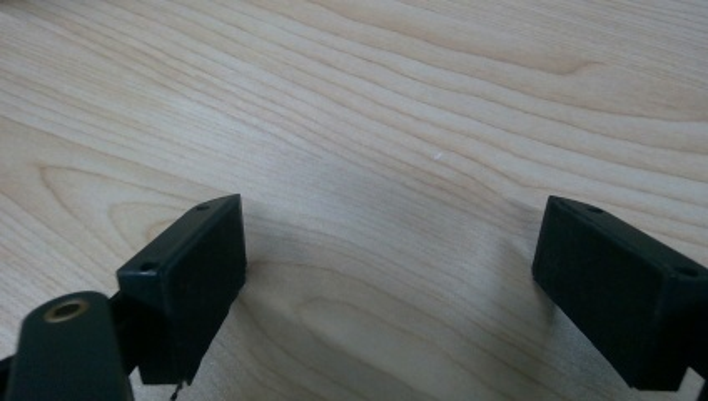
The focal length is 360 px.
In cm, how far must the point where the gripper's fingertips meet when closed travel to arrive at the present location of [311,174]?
2.7

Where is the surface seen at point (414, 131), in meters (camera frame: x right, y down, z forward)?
(0.021, -0.023, 0.124)

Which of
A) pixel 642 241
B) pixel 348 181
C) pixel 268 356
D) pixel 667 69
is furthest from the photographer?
pixel 667 69

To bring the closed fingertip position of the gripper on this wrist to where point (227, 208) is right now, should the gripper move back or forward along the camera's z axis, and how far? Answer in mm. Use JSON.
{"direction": "back", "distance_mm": 29}

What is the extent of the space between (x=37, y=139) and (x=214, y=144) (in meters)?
0.063

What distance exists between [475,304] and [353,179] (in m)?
0.051

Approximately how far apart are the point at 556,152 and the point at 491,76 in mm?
38

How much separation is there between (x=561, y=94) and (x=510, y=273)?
0.073 metres

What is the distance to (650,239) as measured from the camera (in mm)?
67

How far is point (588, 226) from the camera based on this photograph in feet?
0.240

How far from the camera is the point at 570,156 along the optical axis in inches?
4.66

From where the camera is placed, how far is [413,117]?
0.126 meters

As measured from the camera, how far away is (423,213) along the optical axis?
110mm

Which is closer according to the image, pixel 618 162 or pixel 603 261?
pixel 603 261

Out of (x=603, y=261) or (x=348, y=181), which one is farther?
(x=348, y=181)

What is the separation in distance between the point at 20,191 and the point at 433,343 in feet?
0.443

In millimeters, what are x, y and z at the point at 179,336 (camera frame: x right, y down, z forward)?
(-31, 24, 64)

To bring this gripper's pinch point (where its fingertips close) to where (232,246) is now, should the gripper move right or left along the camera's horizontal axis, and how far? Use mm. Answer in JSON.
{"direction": "left", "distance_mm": 37}

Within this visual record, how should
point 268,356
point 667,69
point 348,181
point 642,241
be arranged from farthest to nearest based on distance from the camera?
point 667,69, point 348,181, point 268,356, point 642,241

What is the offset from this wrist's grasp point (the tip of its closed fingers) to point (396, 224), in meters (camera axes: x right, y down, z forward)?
(0.004, 0.001, -0.004)

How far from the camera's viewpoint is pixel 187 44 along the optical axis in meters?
0.145

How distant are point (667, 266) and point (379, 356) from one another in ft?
0.207

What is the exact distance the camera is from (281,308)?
98 millimetres

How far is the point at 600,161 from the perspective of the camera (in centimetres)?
11.8

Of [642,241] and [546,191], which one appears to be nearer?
[642,241]

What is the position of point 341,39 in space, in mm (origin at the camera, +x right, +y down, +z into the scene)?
(-5, -64, 145)

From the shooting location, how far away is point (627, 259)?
65 mm
